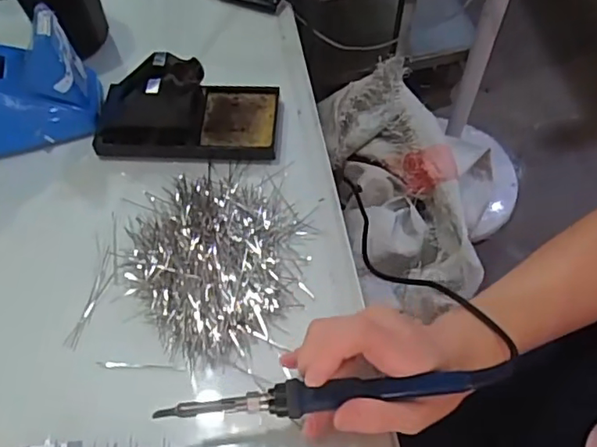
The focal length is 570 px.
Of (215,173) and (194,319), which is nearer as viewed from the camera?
(194,319)

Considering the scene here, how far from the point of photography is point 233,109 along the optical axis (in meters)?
0.53

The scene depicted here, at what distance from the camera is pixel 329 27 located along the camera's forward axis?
1.36 meters

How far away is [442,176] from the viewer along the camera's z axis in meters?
0.92

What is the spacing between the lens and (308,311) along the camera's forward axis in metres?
0.43

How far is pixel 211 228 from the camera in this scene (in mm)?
459

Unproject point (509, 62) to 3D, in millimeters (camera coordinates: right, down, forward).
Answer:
(614, -469, 1645)

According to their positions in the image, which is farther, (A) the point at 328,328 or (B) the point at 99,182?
(B) the point at 99,182

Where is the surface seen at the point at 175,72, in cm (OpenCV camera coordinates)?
(-10.2, -12.6, 47.0)

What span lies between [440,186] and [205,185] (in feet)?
1.67

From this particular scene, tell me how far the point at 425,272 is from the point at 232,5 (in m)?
0.48

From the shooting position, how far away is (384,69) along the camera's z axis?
100.6cm

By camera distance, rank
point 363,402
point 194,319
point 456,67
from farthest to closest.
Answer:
point 456,67
point 194,319
point 363,402

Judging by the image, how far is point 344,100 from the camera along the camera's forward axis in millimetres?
968

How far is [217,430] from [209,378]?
0.04 m

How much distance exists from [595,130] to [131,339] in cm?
158.9

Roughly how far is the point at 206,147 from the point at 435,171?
20.87 inches

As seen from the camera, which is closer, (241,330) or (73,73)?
(241,330)

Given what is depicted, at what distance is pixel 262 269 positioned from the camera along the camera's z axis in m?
0.45

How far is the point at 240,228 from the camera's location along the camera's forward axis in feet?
1.52

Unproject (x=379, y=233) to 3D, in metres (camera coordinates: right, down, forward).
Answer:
(0.121, 0.013, 0.861)

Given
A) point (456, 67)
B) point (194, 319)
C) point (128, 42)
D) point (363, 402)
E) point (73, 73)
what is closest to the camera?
point (363, 402)

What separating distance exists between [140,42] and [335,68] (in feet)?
2.67
